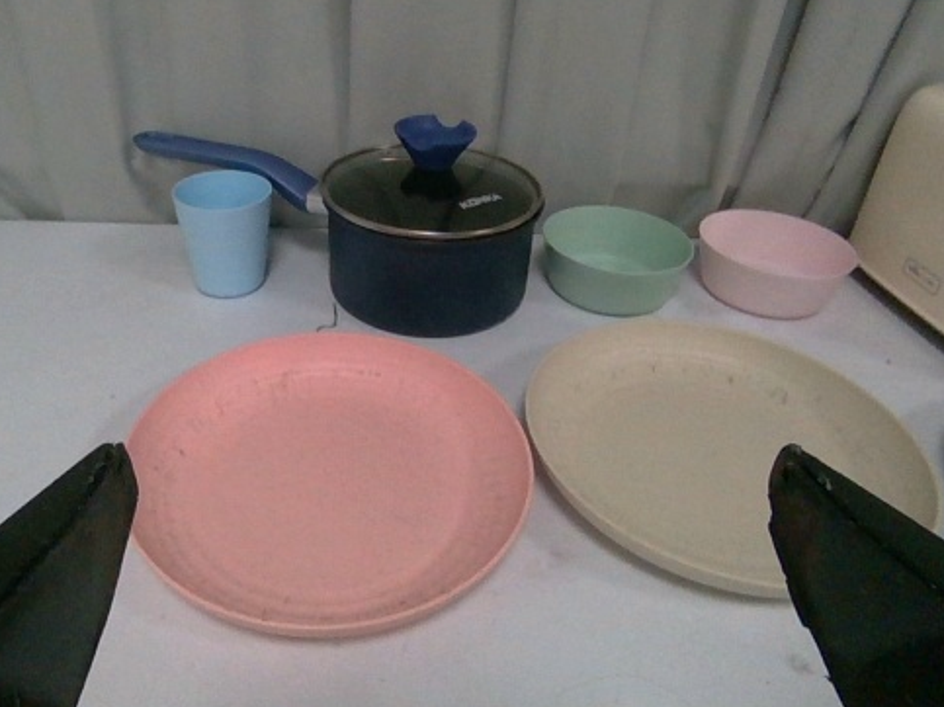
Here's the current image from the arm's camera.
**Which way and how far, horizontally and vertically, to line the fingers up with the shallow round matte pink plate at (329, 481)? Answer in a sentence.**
To aim the arm at the shallow round matte pink plate at (329, 481), jog it 2.9 centimetres to the left and 25.3 centimetres down.

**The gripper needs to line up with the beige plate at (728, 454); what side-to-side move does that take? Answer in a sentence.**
For the fingers to line up with the beige plate at (728, 454), the hand should shift 21.1 centimetres to the right.

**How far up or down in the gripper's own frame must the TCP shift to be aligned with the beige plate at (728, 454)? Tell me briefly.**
Move the gripper 25.3 centimetres down.

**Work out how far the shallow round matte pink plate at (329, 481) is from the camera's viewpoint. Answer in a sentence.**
The distance between the lens and the shallow round matte pink plate at (329, 481) is 45.0 centimetres.

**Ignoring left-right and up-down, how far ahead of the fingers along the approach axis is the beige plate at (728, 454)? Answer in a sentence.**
Ignoring sideways offset, the beige plate at (728, 454) is ahead of the fingertips along the tool axis by 27.8 centimetres.

